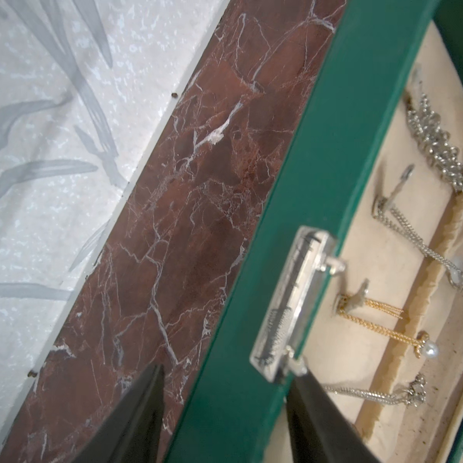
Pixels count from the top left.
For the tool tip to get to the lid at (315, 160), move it 1.0 in to the right, 2.8 in up and 0.3 in forward.
